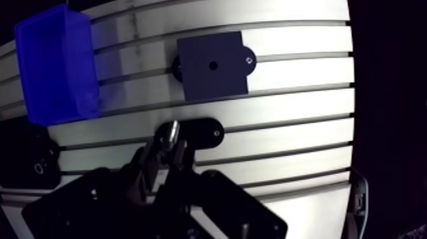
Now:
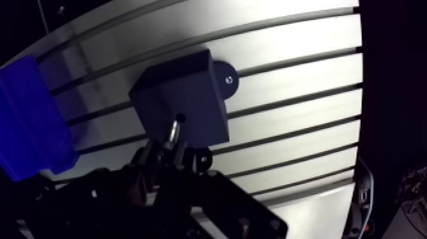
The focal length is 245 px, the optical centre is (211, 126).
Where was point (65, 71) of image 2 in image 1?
[114, 34]
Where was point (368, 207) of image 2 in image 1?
[364, 214]
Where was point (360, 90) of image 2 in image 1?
[353, 89]
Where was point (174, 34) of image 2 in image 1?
[211, 20]
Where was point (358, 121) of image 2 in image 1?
[352, 119]
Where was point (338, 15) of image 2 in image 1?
[333, 25]
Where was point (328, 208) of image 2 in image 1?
[324, 213]
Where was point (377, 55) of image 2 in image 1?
[372, 114]
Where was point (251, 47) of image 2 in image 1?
[268, 40]
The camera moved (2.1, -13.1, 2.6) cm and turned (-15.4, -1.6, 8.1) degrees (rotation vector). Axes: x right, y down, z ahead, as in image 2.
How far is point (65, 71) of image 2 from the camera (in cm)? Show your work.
Same point in image 1: (114, 34)
Lens distortion: too large to triangulate
Depth ~ 26.1 cm
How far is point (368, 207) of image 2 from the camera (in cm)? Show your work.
Same point in image 1: (364, 214)
Lens distortion: too large to triangulate
Depth ~ 36.9 cm
